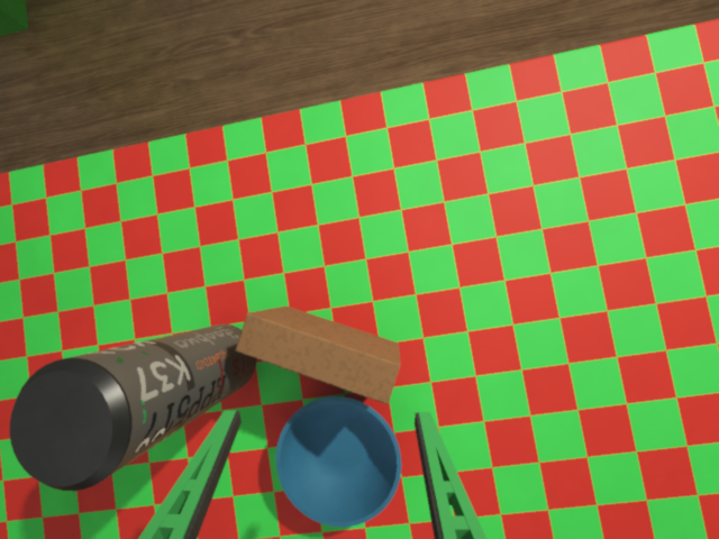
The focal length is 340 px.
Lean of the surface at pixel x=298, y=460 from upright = 37 degrees
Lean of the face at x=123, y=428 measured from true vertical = 45 degrees
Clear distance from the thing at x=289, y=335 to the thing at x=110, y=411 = 0.019 meters
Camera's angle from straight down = 6 degrees
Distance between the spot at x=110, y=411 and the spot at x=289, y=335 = 0.083 meters
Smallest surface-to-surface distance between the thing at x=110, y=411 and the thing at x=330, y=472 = 0.043 meters
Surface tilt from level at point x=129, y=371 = 90 degrees
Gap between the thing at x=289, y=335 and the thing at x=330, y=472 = 0.018 meters
